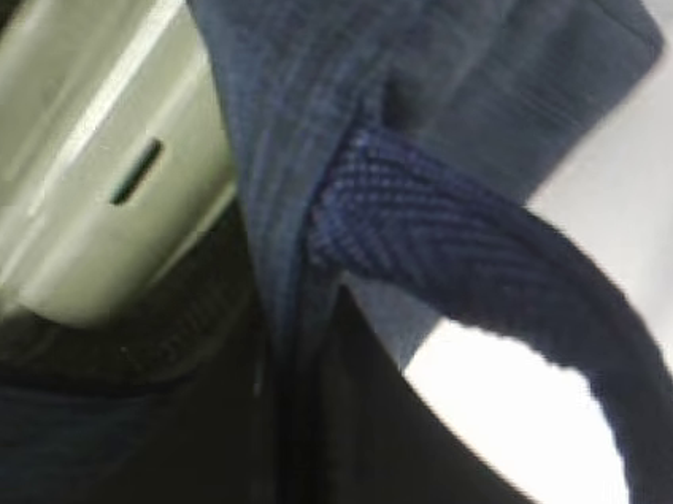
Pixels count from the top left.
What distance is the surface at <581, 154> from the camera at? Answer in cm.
28.1 cm
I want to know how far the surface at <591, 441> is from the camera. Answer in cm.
28.0 cm
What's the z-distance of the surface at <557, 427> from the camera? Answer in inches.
11.1 in
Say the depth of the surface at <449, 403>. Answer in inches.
11.5 in
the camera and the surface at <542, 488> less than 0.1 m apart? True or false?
False
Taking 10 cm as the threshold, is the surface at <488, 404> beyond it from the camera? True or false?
True
